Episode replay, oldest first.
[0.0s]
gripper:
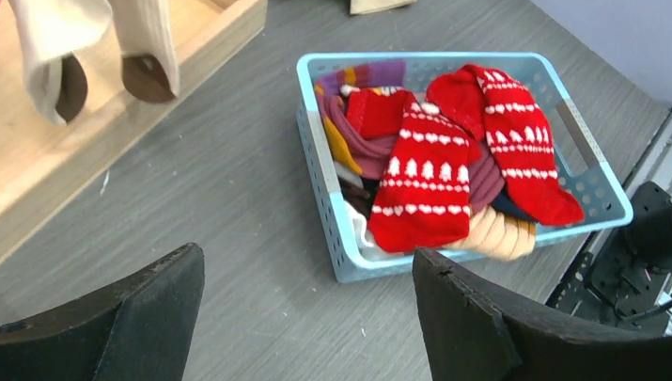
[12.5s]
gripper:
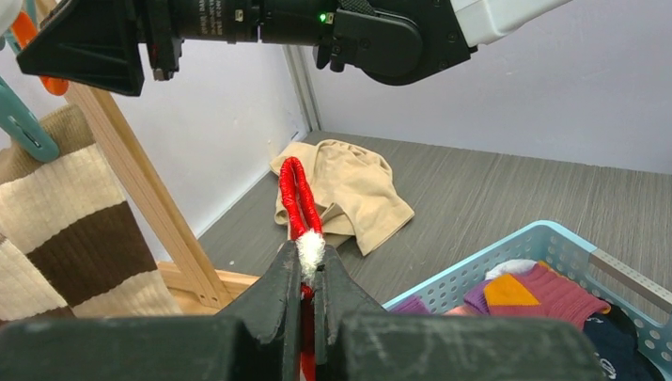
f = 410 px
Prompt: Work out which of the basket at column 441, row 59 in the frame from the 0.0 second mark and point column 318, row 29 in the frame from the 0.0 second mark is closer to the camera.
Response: I'd say the basket at column 441, row 59 in the frame from the 0.0 second mark.

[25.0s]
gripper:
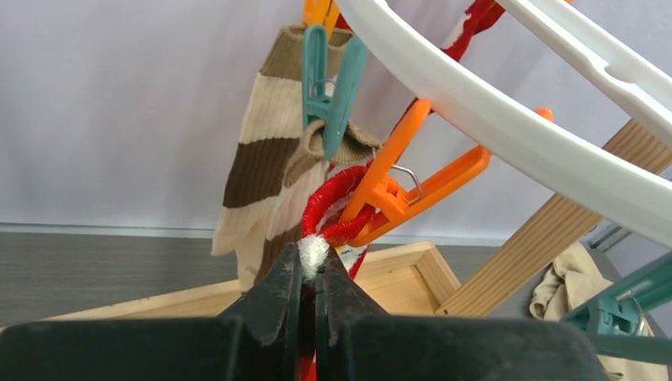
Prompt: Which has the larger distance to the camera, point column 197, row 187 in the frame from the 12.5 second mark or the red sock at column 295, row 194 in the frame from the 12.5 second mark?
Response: It would be point column 197, row 187 in the frame from the 12.5 second mark.

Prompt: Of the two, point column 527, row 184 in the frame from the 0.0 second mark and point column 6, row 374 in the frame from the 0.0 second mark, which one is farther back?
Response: Point column 527, row 184 in the frame from the 0.0 second mark is further away.

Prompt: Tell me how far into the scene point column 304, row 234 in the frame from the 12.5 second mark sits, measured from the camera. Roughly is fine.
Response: Roughly 5 inches.

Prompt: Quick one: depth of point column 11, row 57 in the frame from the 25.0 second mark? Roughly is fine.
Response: Roughly 14 inches from the viewpoint.

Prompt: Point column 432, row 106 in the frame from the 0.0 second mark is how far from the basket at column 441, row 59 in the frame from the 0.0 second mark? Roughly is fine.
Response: About 3 inches apart.

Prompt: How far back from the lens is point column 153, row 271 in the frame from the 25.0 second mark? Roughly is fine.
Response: Close to 20 inches.

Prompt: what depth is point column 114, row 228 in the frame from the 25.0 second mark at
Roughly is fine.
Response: Its depth is about 21 inches.

